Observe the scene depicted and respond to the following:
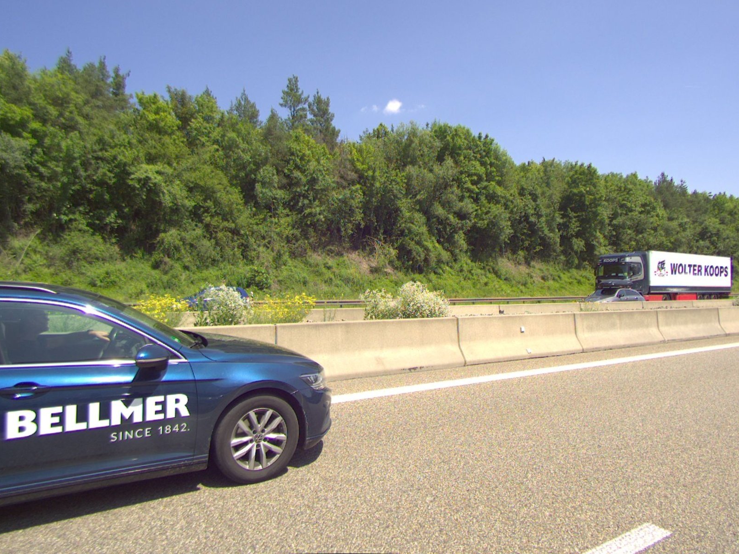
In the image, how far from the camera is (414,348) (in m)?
7.71

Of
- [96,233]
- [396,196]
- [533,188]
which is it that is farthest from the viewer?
[533,188]

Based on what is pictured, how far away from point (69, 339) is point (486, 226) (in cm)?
4863

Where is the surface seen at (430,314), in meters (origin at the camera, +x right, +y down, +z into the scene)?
(1.08, 0.64, 8.16)

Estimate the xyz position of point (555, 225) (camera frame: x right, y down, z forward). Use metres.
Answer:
(23.87, -6.33, 59.64)

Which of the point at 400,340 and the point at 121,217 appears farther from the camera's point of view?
the point at 121,217

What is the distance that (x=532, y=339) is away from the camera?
30.9 ft

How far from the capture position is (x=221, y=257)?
3346cm

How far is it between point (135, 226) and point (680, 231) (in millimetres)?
76115

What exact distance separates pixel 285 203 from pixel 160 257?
12.0m

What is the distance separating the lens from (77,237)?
28.3 meters

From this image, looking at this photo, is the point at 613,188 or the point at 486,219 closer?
the point at 486,219

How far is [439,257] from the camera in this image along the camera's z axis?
46.2 metres

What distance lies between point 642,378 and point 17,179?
36.7m

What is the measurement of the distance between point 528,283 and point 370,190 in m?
19.0

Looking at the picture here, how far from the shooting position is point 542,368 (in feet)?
25.7

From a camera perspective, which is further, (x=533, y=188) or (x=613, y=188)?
(x=613, y=188)

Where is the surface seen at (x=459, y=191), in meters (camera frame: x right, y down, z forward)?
(9.54, -8.74, 48.94)

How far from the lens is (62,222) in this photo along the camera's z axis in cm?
2890

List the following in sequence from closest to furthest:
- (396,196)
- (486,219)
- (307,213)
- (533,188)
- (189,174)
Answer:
1. (189,174)
2. (307,213)
3. (396,196)
4. (486,219)
5. (533,188)

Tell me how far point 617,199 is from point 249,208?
54.5 metres

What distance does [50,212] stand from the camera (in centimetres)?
2791

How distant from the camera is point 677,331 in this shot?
12676 mm
